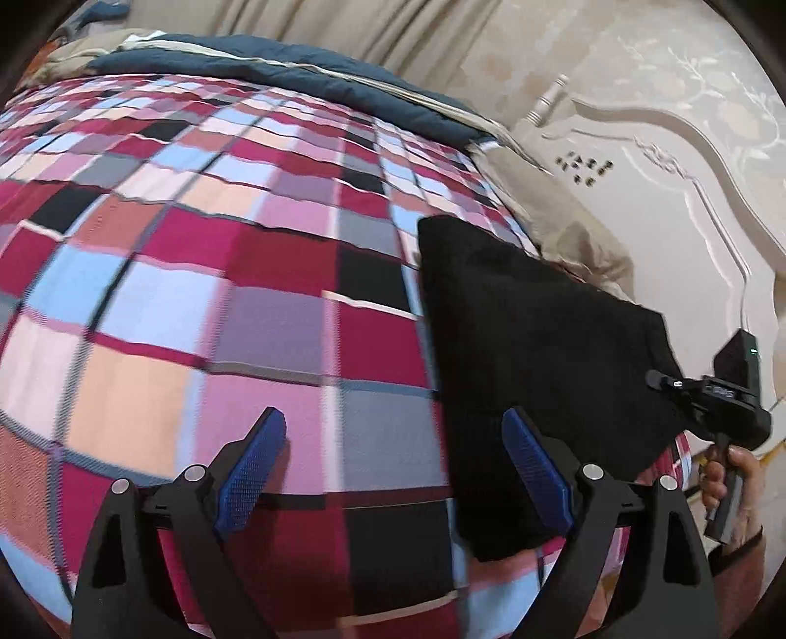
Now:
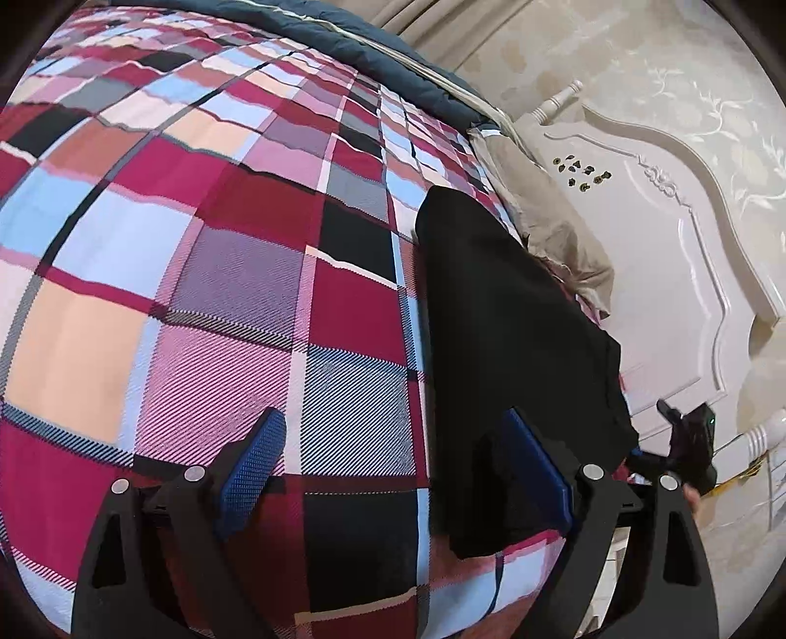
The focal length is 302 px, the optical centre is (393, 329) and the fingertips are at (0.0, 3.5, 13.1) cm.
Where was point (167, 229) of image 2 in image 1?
[197, 291]
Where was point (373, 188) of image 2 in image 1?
[381, 226]
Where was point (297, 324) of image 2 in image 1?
[325, 362]
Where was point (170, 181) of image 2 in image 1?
[193, 247]
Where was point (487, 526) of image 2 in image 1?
[509, 528]
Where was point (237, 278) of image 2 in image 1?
[267, 328]
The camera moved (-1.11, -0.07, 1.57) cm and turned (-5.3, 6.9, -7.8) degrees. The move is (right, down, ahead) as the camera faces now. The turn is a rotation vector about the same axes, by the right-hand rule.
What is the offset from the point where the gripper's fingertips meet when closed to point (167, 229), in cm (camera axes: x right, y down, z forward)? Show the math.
Same point in image 1: (197, 291)
Lens distortion: too large to triangulate
Estimated depth ~ 11.3 cm
Right of the camera ~ -11.3 cm
Down from the camera ~ -5.0 cm
Offset = (right, down, depth) - fingertips = (-11.3, -5.0, 11.3) - (0.0, 3.5, 13.1) = (-11.3, -8.5, -1.8) cm
Would closing now pinch that exact spot? no
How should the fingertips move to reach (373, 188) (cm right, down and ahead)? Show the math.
Same point in image 1: (381, 226)
Lens distortion: too large to triangulate
Estimated depth ~ 25.6 cm
Right of the camera ~ -1.8 cm
Down from the camera ~ -12.9 cm
Offset = (right, down, depth) - fingertips = (-1.8, -12.9, 25.6) - (0.0, 3.5, 13.1) = (-1.8, -16.4, 12.5) cm
Would closing now pinch that exact spot? no
